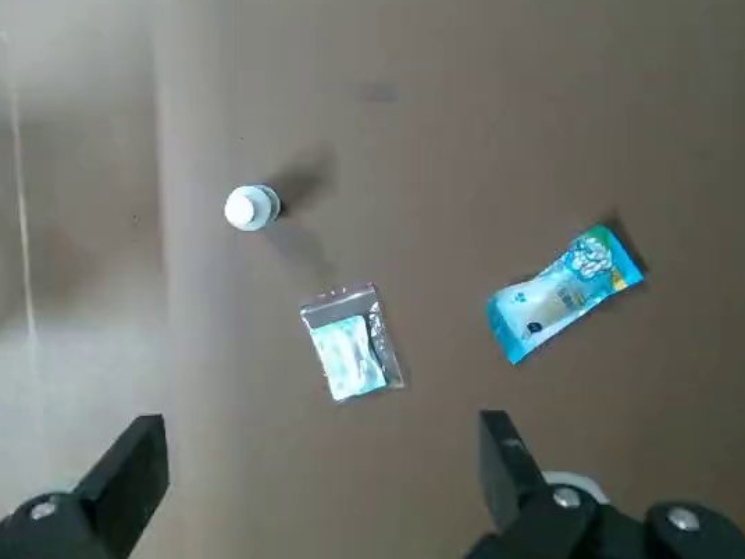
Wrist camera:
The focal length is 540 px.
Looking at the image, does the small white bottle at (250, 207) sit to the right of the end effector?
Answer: no
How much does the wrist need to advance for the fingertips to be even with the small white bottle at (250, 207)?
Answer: 37.3 cm
